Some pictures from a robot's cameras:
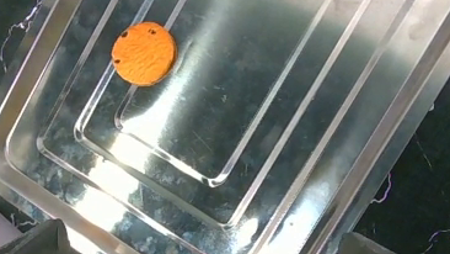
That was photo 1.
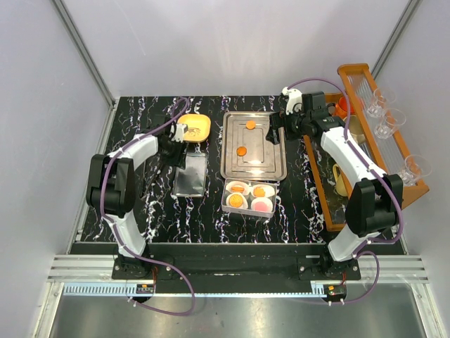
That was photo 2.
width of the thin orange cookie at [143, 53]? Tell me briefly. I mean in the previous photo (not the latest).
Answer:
Probably around 4.4 cm.
